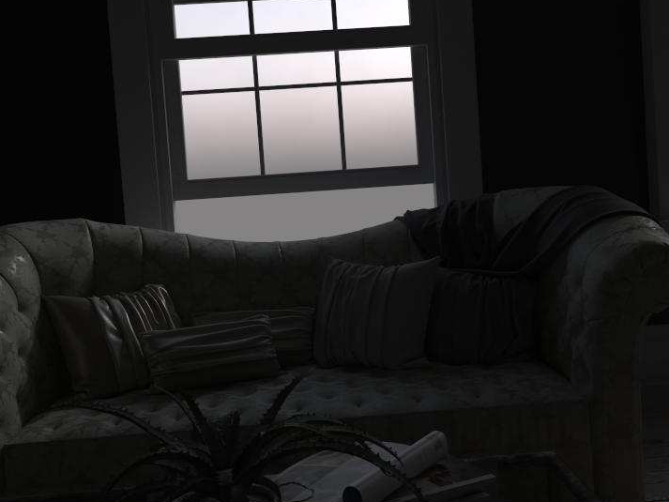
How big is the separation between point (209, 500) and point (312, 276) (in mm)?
2511

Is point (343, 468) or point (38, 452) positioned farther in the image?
point (38, 452)

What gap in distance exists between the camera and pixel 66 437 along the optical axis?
284cm

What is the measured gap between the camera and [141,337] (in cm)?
331

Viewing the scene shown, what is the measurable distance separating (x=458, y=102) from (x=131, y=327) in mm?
2006

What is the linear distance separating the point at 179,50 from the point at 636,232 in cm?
246

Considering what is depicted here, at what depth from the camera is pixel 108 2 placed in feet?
13.7

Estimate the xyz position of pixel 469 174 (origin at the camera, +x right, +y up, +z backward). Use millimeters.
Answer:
(701, 394, -4284)

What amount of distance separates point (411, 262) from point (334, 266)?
1.20 ft

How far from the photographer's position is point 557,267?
10.8 ft

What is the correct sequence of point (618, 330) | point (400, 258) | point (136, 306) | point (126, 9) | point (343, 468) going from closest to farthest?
point (343, 468), point (618, 330), point (136, 306), point (400, 258), point (126, 9)

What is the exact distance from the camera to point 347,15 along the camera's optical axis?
14.0 feet

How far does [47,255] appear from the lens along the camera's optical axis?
3.46 metres

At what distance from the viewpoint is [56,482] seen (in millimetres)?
2831

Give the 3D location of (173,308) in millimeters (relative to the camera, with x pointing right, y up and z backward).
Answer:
(-692, -245, -3602)

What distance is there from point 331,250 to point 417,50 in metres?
1.23

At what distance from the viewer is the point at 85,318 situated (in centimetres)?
334

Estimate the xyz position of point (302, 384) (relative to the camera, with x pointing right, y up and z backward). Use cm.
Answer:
(-12, -51, -322)

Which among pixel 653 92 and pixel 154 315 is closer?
pixel 154 315

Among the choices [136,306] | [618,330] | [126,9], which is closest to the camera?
[618,330]

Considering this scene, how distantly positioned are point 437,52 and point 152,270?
1836 mm

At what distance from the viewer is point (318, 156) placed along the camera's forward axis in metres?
4.37
